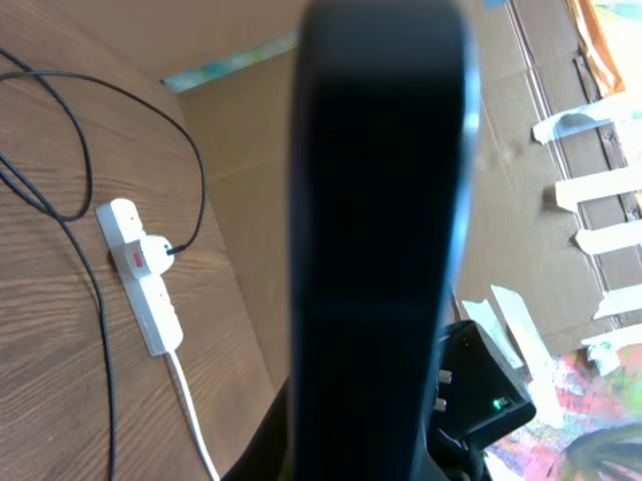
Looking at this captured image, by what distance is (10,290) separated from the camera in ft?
1.224

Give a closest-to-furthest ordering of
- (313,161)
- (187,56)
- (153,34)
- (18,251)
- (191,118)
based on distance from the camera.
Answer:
(313,161), (18,251), (153,34), (187,56), (191,118)

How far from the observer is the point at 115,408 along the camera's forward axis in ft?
1.488

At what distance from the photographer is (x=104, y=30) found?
692 millimetres

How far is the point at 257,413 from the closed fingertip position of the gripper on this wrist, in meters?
0.807

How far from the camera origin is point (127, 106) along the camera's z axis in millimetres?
723

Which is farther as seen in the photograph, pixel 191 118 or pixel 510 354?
pixel 191 118

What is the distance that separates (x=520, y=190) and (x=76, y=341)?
835mm

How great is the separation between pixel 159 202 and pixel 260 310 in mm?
369

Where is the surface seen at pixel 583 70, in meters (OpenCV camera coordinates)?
(0.536, -0.348, 0.883)

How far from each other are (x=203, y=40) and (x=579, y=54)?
754mm

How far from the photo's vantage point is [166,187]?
76.6 centimetres

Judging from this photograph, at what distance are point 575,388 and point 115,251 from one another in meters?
0.922

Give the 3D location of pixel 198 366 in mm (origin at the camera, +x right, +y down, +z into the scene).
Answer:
(-188, 194, 665)

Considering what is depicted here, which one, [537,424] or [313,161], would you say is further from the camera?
[537,424]

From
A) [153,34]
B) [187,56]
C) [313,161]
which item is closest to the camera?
[313,161]

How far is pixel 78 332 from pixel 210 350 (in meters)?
0.310

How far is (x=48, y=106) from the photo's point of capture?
51.3 cm

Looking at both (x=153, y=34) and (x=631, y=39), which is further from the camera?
(x=631, y=39)

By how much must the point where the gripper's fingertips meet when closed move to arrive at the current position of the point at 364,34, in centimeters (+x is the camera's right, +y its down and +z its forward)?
(0.6, -5.5, -5.1)

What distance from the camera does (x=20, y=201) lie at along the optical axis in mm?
419

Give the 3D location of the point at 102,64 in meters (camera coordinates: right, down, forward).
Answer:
(-0.346, -0.278, 0.680)

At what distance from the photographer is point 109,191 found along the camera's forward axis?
583 mm

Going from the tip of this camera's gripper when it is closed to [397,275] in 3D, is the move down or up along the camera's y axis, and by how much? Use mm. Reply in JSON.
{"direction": "up", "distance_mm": 30}

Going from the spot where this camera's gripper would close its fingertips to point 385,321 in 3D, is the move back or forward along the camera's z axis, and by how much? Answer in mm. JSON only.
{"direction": "back", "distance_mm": 45}

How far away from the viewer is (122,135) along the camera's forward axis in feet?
2.192

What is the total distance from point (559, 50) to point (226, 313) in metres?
0.860
